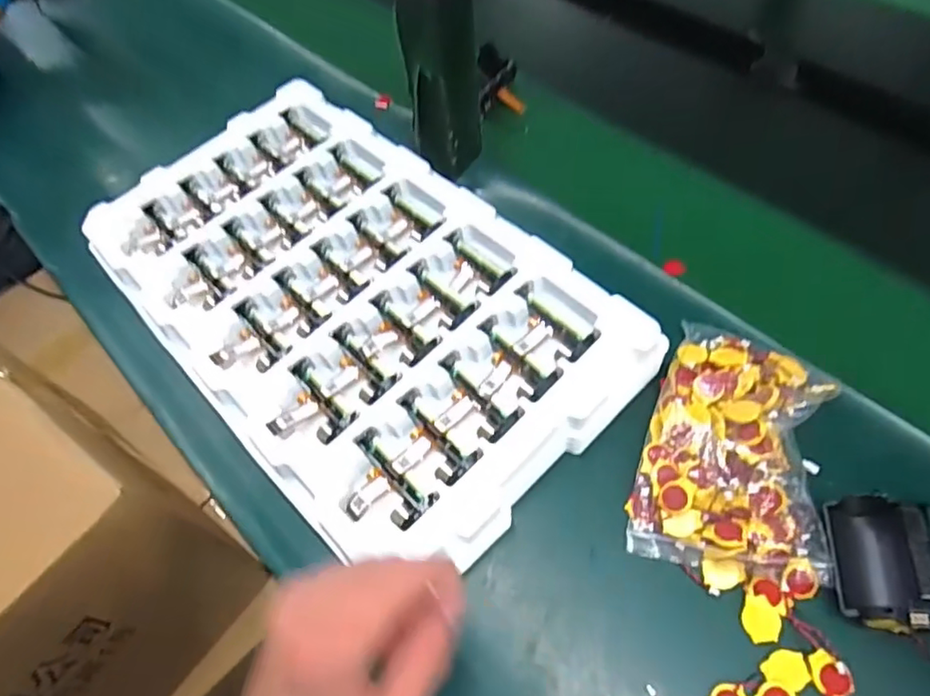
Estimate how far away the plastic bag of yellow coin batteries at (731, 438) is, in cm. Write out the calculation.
Edge pixels: (698, 324), (698, 568)
True span ≈ 15.9 cm
Span in pixels = 568 − 324 = 244 px
Focal length ≈ 590 px
Distance = focal length × true span ÷ span in pixels = 590 × 15.9 ÷ 244 = 38.4 cm
